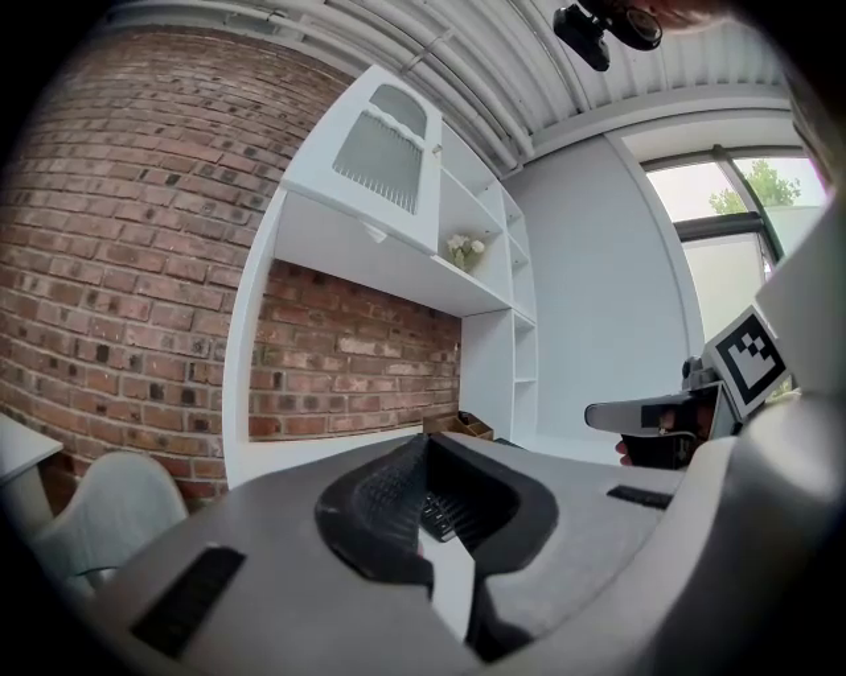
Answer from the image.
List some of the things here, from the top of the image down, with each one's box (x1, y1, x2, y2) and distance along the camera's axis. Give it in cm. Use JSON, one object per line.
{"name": "white cabinet", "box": [442, 125, 496, 195], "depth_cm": 66.6}
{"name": "white cabinet", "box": [438, 169, 512, 305], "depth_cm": 64.1}
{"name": "white cabinet", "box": [502, 190, 535, 318], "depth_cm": 90.4}
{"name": "white flower bouquet", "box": [447, 234, 485, 272], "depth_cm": 73.7}
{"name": "white cabinet", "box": [460, 309, 538, 446], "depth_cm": 67.3}
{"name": "brown wooden box", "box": [423, 412, 494, 441], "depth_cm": 64.7}

